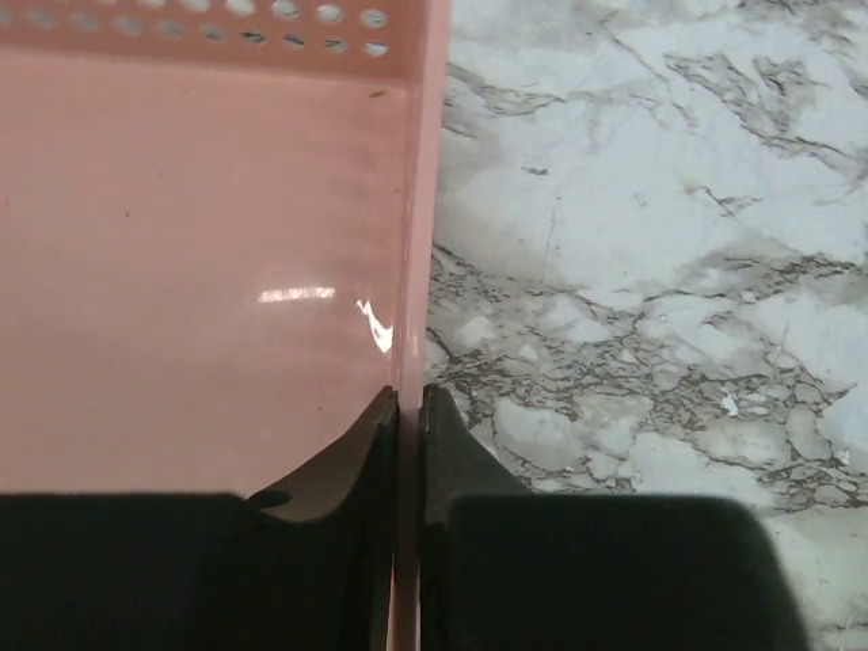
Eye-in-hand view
The gripper's remaining advance to be level with the pink basket at 204,271 is 7.7 centimeters.
For alignment with the pink basket at 204,271, the direction of travel is left.
